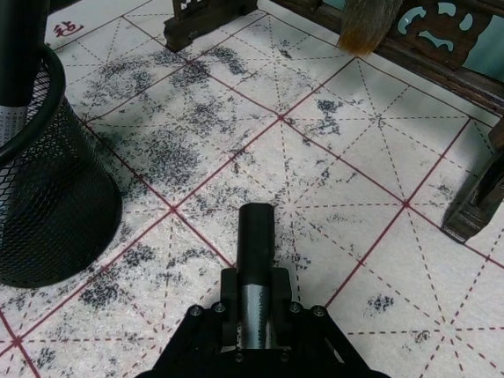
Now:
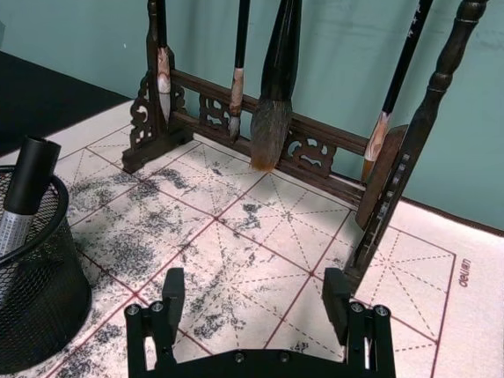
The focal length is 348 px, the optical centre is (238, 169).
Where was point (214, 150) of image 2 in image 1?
[283, 24]
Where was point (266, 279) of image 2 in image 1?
[343, 206]
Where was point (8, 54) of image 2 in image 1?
out of view
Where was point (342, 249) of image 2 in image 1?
[453, 174]
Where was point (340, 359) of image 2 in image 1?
[438, 328]
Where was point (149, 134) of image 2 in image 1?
out of view
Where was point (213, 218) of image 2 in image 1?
[277, 117]
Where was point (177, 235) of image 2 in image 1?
[229, 137]
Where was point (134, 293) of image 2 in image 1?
[171, 208]
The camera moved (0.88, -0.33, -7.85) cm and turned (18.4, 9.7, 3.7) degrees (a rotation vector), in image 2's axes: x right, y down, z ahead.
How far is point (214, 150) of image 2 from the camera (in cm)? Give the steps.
In image 1: (283, 24)
Lens distortion: small
With the camera's turn undone = (283, 24) rotated by (-18.4, -9.7, -3.7) degrees = (217, 143)
Parallax in y = 143 - 150 = -7 px, too small to triangulate
Depth ~ 42.1 cm
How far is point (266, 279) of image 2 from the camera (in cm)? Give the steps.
In image 1: (343, 206)
Lens distortion: small
With the camera's turn undone = (343, 206) rotated by (-18.4, -9.7, -3.7) degrees = (293, 318)
Parallax in y = 318 - 279 = 39 px
Pixels from centre = 318 - 169 = 149 px
Depth = (focal length * move down - pixels from centre * move ahead) / parallax = (348 * (-0.33) - 149 * (-7.85)) / 39 = (-114.84 - (-1169.65)) / 39 = 1054.81 / 39 = 27.0 cm
